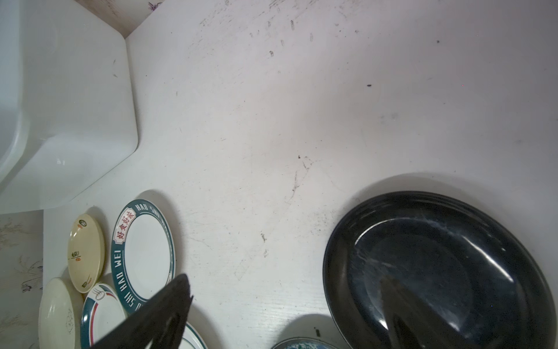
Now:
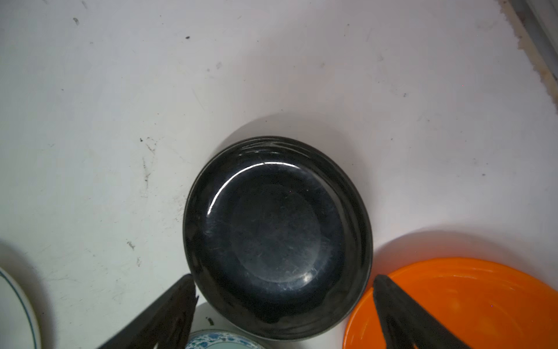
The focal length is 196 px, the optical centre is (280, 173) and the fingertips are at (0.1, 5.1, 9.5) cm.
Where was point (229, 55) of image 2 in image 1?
[408, 109]
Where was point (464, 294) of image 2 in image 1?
out of view
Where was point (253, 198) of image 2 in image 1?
[400, 243]
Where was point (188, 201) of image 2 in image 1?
[339, 225]
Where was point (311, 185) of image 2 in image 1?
[473, 254]
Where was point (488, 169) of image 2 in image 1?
out of view
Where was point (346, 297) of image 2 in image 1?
out of view
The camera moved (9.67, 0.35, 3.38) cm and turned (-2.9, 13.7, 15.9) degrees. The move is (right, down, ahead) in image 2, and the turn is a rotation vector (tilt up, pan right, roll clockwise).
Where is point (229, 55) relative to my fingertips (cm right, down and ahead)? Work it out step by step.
Match in image 1: (408, 109)
Lens distortion: small
Without the rotation = (408, 109) rotated by (2.9, -13.7, -15.9) degrees = (331, 81)
Shift in x = 331 - 229 = 102 px
Pixels from centre = 331 - 280 = 51 px
Depth = (focal length · move right - pixels from centre · move ahead) / shift = (196 · 9.67 - 51 · 3.38) / 102 = (1895.32 - 172.38) / 102 = 1722.94 / 102 = 16.9 cm
Right of the camera ≈ -4.5 cm
Down from the camera ≈ -9.4 cm
From the fingertips = (right, down, depth) - fingertips = (-4.5, -9.4, 16.9) - (0.1, 5.1, 9.5) = (-4.6, -14.5, 7.4) cm
Between the fingers? no
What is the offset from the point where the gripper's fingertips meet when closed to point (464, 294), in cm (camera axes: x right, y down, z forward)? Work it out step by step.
Match in image 1: out of view, so can't triangulate
Estimated depth ≈ 13.3 cm
Right of the camera ≈ 12.5 cm
Down from the camera ≈ 7.7 cm
From the fingertips = (right, down, depth) - fingertips = (12.5, 7.7, 13.3) - (0.1, 5.1, 9.5) = (12.4, 2.6, 3.8) cm
Between the fingers? no
